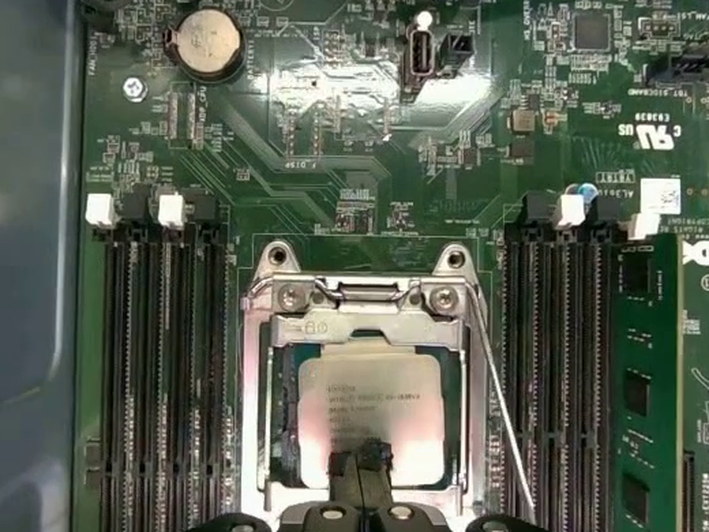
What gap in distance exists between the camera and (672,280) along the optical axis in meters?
0.15

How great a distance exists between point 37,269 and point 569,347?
15.9 cm

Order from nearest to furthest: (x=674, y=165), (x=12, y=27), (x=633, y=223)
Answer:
(x=12, y=27) → (x=633, y=223) → (x=674, y=165)

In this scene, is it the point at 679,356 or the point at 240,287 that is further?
the point at 240,287

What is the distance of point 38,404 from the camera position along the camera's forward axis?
0.485 ft

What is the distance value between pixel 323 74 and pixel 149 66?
0.184 feet

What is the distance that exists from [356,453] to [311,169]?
0.09m

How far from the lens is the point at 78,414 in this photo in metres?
0.16

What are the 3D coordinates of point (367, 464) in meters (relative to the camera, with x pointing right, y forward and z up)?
(0.003, 0.149, -0.054)

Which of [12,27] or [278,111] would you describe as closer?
[12,27]

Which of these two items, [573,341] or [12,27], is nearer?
[12,27]

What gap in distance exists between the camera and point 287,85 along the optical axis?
17.0 centimetres

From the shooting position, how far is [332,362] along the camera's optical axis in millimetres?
163

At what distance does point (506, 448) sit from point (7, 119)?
170 millimetres

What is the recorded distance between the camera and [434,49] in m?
0.16

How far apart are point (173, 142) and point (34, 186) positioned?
43 mm

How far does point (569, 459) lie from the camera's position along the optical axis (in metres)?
0.17

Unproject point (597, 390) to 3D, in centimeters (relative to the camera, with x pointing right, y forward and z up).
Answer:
(7.6, 17.3, -3.9)

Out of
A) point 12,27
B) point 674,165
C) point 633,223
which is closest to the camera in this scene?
point 12,27

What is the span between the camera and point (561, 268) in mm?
172

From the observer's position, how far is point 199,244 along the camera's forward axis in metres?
0.16

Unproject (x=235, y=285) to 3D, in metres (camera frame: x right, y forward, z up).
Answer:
(-0.037, 0.168, -0.006)
